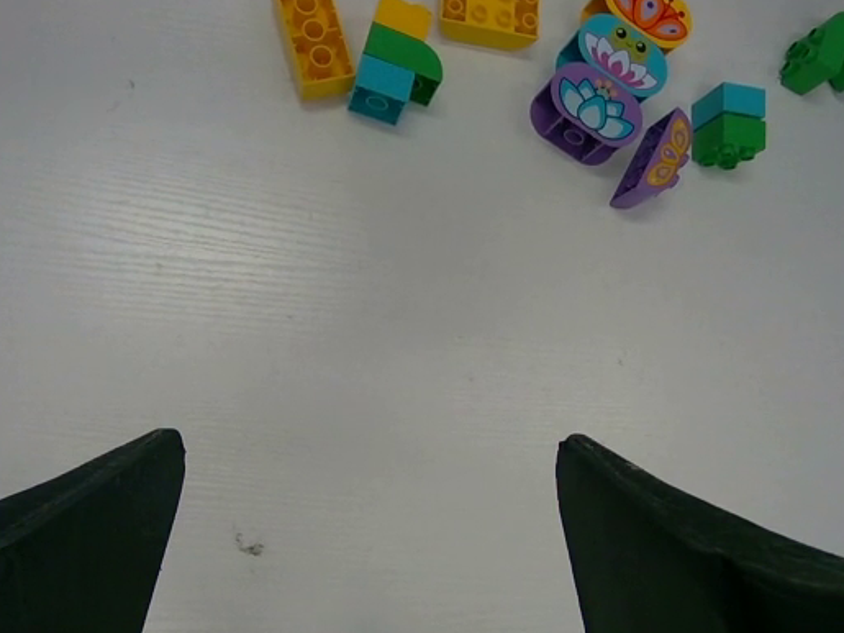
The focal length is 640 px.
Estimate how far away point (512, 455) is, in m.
0.38
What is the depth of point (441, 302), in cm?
38.2
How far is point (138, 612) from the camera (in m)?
0.12
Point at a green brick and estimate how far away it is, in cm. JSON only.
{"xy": [731, 140], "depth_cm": 40.0}
